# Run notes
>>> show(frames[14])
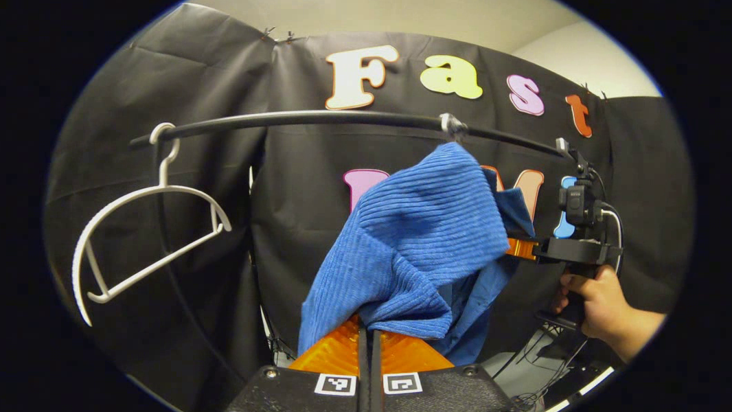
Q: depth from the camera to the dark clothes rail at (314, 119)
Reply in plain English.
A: The depth is 21.8 centimeters.
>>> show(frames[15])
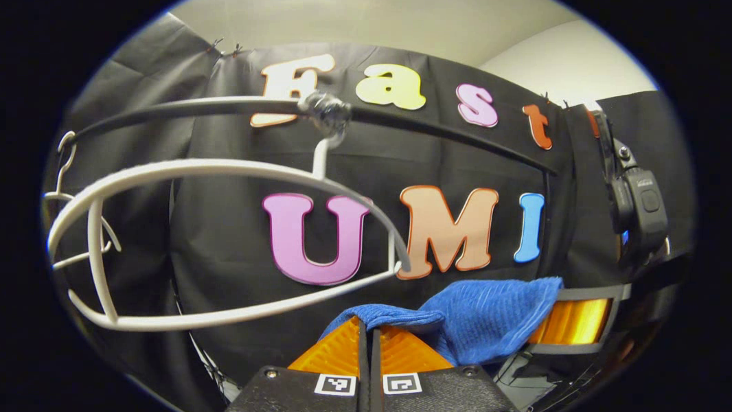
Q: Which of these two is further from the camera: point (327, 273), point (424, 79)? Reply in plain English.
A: My answer is point (424, 79).
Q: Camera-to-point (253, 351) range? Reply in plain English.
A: Estimated at 46.2 centimeters.
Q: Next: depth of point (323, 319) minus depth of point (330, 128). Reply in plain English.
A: Roughly 35.7 centimeters.
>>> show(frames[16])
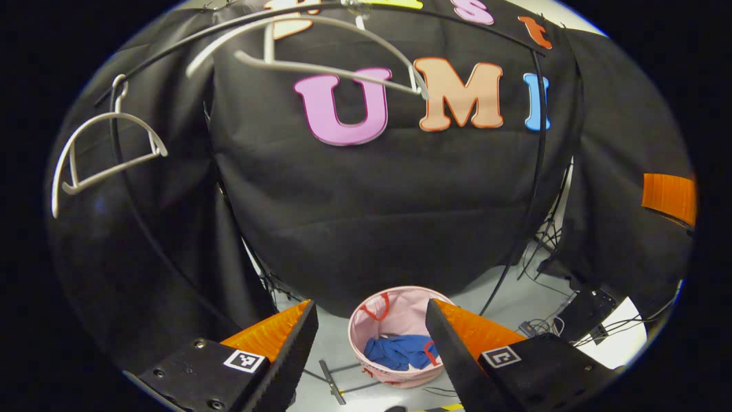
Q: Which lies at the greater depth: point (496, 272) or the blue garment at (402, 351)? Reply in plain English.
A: That would be point (496, 272).
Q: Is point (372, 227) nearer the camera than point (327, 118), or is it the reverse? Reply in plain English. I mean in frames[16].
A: Point (327, 118) is nearer the lens.
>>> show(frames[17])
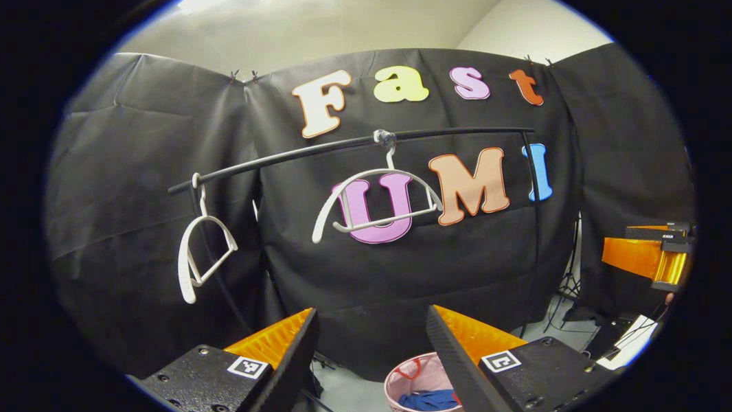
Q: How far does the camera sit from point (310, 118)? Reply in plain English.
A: That's 85.9 centimeters.
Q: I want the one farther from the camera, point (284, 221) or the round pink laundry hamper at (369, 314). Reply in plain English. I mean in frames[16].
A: I'd go with point (284, 221).
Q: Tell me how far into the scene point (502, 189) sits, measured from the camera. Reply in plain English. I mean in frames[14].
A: Depth: 62.9 centimeters.
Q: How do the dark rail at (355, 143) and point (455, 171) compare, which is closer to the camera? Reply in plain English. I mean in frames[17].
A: The dark rail at (355, 143) is closest.
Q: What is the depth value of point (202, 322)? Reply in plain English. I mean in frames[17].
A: 44.0 centimeters from the camera.
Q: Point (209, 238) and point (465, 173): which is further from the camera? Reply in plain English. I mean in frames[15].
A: Point (465, 173) is further away.
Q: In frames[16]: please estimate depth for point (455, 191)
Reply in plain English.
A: The camera is 73.5 centimeters from point (455, 191).
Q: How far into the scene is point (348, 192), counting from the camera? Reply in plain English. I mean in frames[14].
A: It's about 70.8 centimeters away.
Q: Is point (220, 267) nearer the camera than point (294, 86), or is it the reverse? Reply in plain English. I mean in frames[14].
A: Point (220, 267), I think.
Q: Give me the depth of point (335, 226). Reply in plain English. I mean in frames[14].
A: I'd say 70.8 centimeters.
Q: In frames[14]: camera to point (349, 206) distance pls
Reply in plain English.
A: About 70.8 centimeters from the camera.
